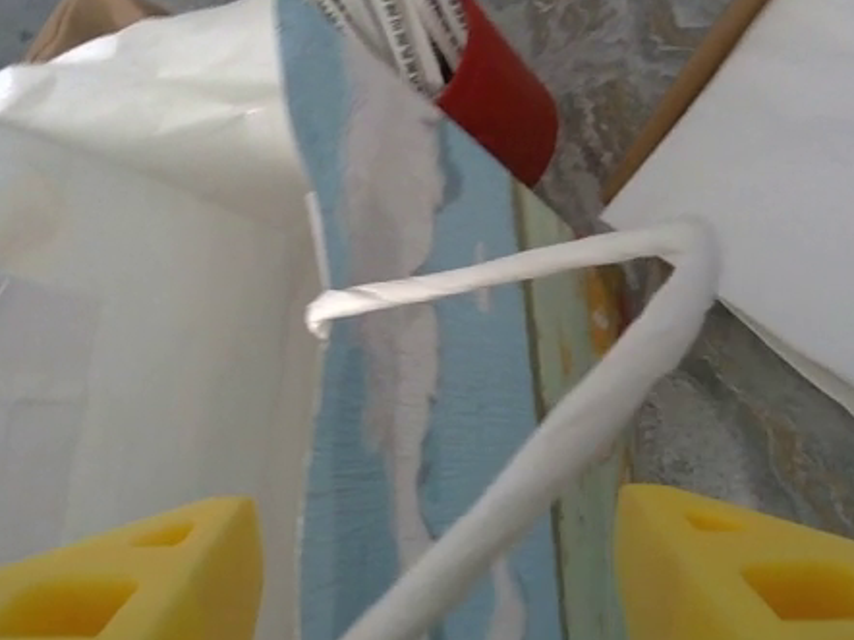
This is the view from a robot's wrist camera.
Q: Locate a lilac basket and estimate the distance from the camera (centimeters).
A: I can't see the lilac basket here.
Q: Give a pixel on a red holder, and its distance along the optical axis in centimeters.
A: column 493, row 93, 34.4 cm
